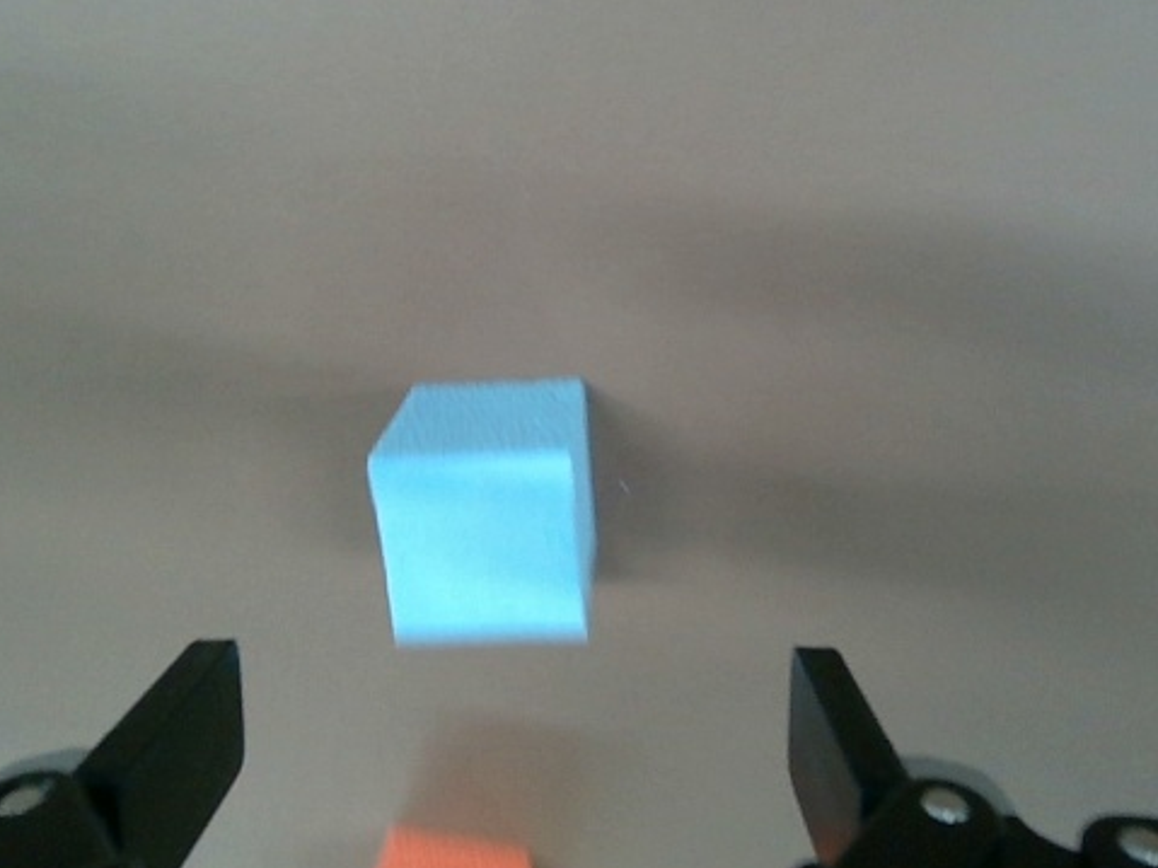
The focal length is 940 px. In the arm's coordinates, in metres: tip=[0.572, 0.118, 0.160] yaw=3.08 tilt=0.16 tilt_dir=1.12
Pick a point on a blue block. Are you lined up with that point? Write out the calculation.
Blue block: pixel (489, 511)
Going straight down, the gripper lands at: (564, 455)
Error right in the image ~ -0.021 m
Error up in the image ~ -0.015 m
Image right, in the arm's axes = (cos(yaw), sin(yaw)) = (cos(3.08), sin(3.08)) = (-0.998, 0.062)
Image up, in the arm's axes = (-sin(yaw), cos(yaw)) = (-0.062, -0.998)
Move = error right * image right + error up * image up = -0.021 * (-0.998, 0.062) + (-0.015) * (-0.062, -0.998) = (0.022, 0.014) m
Target = tip + move = (0.572, 0.118) + (0.022, 0.014) = (0.594, 0.132) m
Length of the move = sqrt(0.022**2 + 0.014**2) = 0.026 m
Lined up (within 0.02 m)? 0.026 >= 0.02, so no
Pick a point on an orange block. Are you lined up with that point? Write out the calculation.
Orange block: pixel (455, 866)
Going straight down, the gripper lands at: (564, 455)
Error right in the image ~ -0.054 m
Error up in the image ~ -0.212 m
Image right, in the arm's axes = (cos(yaw), sin(yaw)) = (cos(3.08), sin(3.08)) = (-0.998, 0.062)
Image up, in the arm's axes = (-sin(yaw), cos(yaw)) = (-0.062, -0.998)
Move = error right * image right + error up * image up = -0.054 * (-0.998, 0.062) + (-0.212) * (-0.062, -0.998) = (0.067, 0.208) m
Target = tip + move = (0.572, 0.118) + (0.067, 0.208) = (0.639, 0.326) m
Length of the move = sqrt(0.067**2 + 0.208**2) = 0.219 m
Lined up (within 0.02 m)? 0.219 >= 0.02, so no
